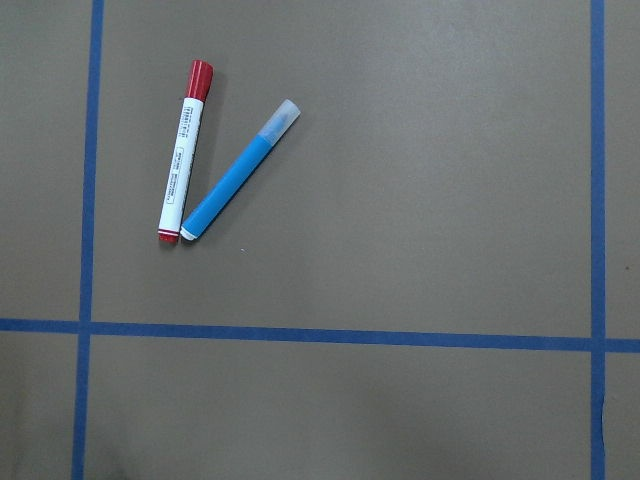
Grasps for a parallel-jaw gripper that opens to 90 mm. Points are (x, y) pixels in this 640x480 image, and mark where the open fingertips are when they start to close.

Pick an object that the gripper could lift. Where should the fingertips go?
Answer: [[224, 158], [259, 186]]

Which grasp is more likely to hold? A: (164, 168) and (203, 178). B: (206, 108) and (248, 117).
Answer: A

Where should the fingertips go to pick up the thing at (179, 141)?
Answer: [[166, 149], [208, 155]]

